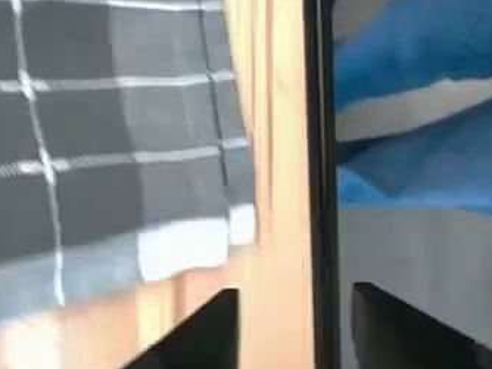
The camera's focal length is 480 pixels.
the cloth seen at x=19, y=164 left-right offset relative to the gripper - left: 0.10 meters
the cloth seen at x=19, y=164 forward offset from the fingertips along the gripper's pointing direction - 0.07 meters
